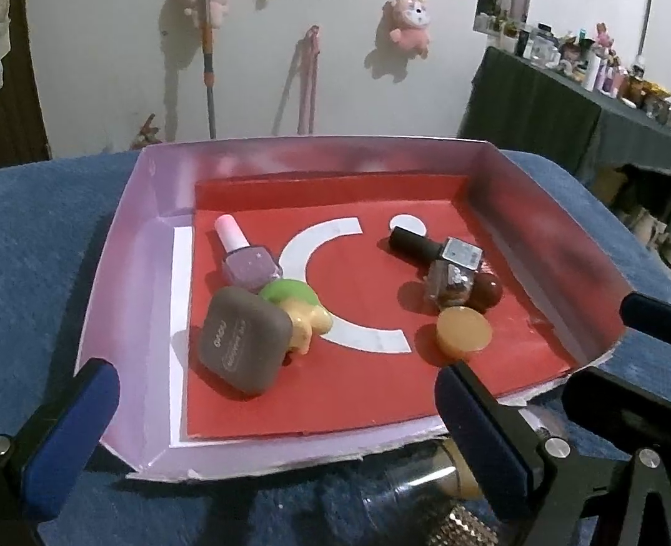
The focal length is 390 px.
Q1. How far off is the dark table at 585,123 from whoever took this picture?
A1. 998 mm

Q2. depth of the pink box at 115,281
A2. 181 mm

Q3. what depth is the spot at 567,217 at
A3. 265 mm

Q4. Which sits in front relative to the camera, the pink nail polish at 243,260 or the brown case at 243,348?
A4. the brown case

Q5. Order the green-capped toy at 294,301 and the black-capped bottle at 440,254 by distance to the camera: which is closest?
A5. the green-capped toy

Q6. What is the Euclidean distance between the dark table at 585,123 and the brown case at 243,348?
A6. 1301 mm

